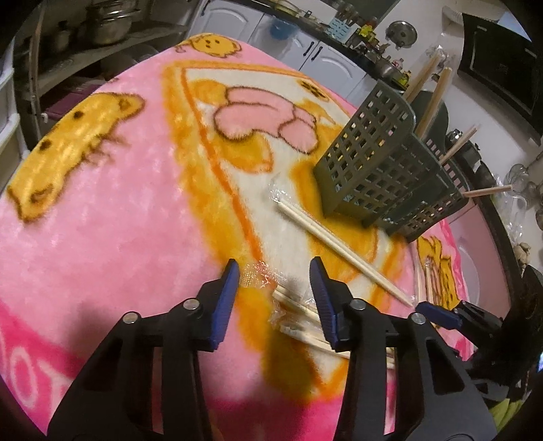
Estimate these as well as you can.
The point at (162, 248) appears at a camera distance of 10.7 cm.
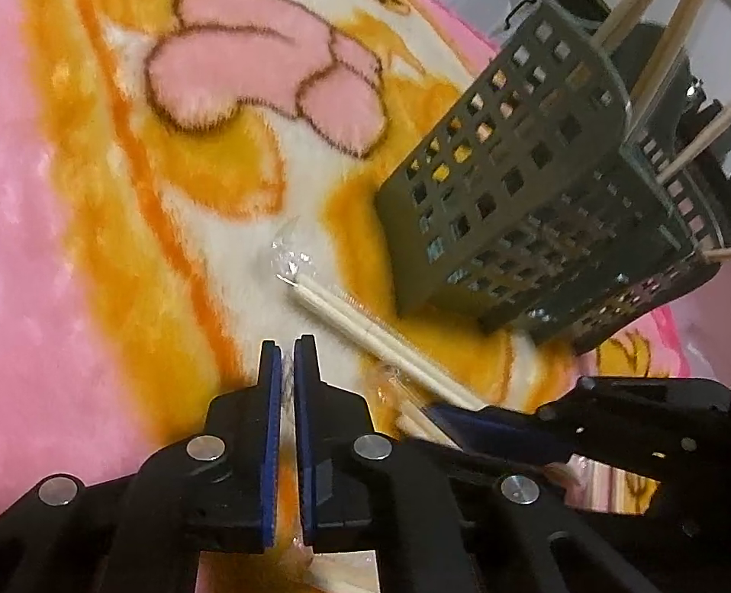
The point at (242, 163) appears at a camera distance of 17.3 cm.
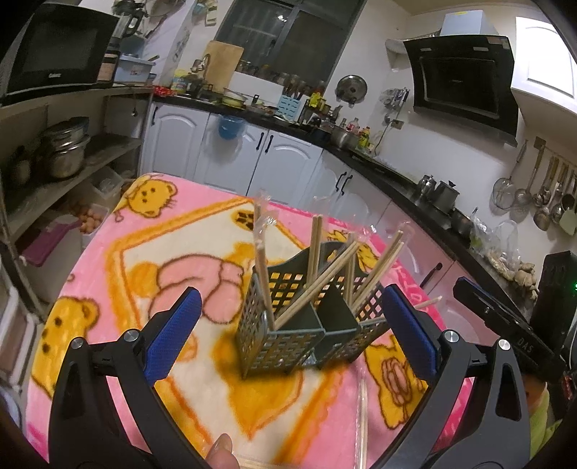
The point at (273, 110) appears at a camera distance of 158.2 cm.
